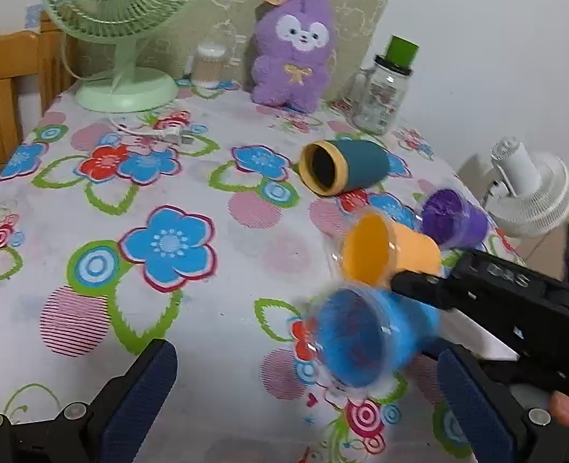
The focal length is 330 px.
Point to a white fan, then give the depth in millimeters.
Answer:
(532, 191), 695 millimeters

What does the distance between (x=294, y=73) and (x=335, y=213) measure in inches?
11.21

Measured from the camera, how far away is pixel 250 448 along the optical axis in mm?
168

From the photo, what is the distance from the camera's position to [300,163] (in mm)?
393

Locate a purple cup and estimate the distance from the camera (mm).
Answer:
[452,218], 344 mm

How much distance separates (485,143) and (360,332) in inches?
34.56

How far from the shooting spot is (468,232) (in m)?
0.338

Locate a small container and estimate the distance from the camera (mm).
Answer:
(210, 65), 521 mm

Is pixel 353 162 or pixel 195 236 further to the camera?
pixel 353 162

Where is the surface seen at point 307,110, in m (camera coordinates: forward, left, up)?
(0.560, -0.038, 0.215)

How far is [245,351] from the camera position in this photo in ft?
0.715

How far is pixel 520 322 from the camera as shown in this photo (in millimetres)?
128

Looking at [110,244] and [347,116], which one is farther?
[347,116]

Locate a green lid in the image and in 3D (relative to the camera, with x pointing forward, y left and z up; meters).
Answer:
(402, 52), at (0.478, -0.194, 0.307)

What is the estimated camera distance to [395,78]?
1.655 ft

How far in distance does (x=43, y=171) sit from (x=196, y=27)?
1.256 ft

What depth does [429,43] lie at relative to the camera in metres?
0.595

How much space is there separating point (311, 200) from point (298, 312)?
15.2 cm

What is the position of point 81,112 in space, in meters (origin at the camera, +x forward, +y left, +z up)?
(0.398, 0.301, 0.178)

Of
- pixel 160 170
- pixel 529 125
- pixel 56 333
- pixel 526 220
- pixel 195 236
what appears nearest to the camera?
pixel 56 333

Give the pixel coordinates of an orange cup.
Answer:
[382, 253]

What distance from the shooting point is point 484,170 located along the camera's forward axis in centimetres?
90.2

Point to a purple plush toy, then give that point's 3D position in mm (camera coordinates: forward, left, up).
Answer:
(293, 51), at (490, -11, 297)
